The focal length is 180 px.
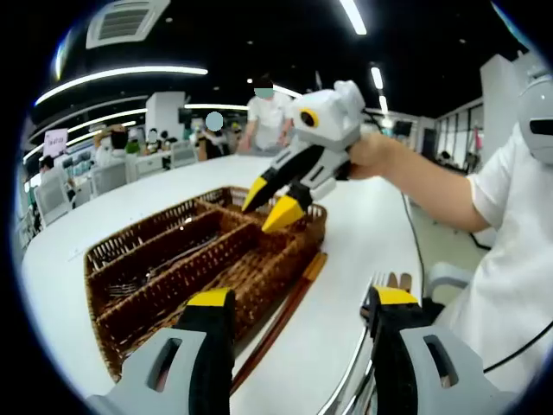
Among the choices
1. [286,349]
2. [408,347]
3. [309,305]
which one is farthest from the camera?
[309,305]

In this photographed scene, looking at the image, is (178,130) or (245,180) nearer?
(245,180)

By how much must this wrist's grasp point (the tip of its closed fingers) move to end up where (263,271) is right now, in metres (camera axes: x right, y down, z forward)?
(-0.026, 0.003, 0.036)

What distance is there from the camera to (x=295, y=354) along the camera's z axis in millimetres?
128

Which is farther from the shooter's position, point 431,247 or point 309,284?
point 431,247

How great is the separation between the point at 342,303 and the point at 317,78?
184.7 centimetres

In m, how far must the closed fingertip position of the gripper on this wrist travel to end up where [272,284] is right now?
0.056

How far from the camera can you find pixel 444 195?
0.214 m

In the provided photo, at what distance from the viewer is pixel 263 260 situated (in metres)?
0.240

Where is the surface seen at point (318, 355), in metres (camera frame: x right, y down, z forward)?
(0.022, 0.128, 0.126)

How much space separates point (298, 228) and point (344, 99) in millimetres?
220

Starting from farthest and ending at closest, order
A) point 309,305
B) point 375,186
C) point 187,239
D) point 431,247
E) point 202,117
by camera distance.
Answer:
point 202,117, point 431,247, point 375,186, point 187,239, point 309,305

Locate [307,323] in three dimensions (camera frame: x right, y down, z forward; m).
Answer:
(0.013, 0.112, 0.160)

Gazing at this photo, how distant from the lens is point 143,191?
53.0cm

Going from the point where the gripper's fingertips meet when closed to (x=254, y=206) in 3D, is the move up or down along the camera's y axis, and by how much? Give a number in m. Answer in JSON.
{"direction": "up", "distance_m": 0.059}

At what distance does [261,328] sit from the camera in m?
0.153

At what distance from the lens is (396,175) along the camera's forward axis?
0.238 m

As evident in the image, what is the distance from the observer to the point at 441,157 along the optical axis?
2.449 metres

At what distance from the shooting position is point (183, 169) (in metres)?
0.844

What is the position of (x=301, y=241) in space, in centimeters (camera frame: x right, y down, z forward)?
(1.0, 3.4, 21.7)

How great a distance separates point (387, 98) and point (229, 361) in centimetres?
504.6

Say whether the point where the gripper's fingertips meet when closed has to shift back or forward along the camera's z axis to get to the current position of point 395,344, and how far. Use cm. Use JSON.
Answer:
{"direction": "back", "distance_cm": 7.2}

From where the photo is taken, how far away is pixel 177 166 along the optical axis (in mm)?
2246

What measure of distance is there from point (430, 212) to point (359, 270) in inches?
6.30

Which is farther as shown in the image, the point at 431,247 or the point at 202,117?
the point at 202,117

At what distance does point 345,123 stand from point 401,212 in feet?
1.093

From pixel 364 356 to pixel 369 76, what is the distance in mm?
4530
